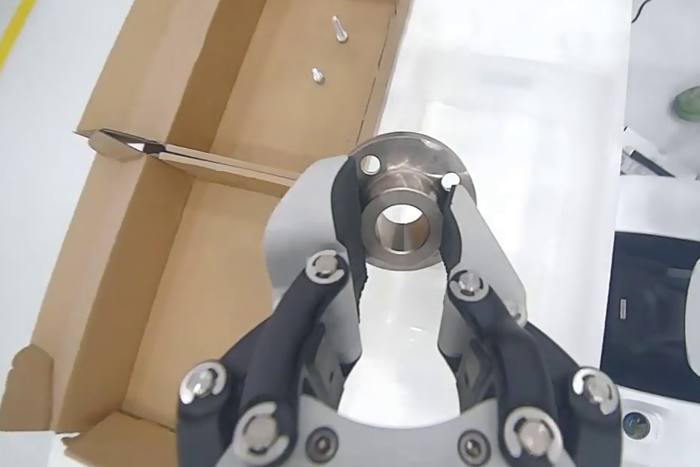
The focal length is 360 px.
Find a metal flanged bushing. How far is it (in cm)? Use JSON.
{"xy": [407, 173], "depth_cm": 13.3}
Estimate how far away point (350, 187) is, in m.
0.12
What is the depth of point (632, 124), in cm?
109.8
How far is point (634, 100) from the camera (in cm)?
111.6
